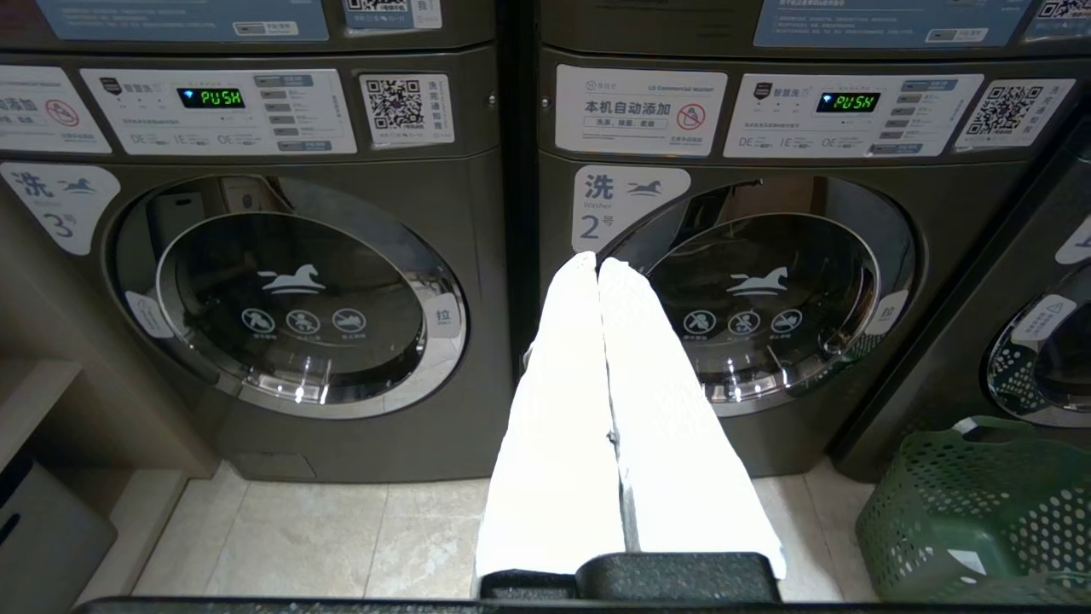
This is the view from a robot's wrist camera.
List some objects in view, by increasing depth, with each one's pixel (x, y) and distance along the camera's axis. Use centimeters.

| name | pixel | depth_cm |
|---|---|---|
| dark gray washing machine | [791, 216] | 79.4 |
| dark gray washing machine | [310, 249] | 83.1 |
| dark gray washing machine | [1011, 339] | 95.7 |
| gray storage bin | [52, 542] | 102.7 |
| green plastic laundry basket | [984, 509] | 124.4 |

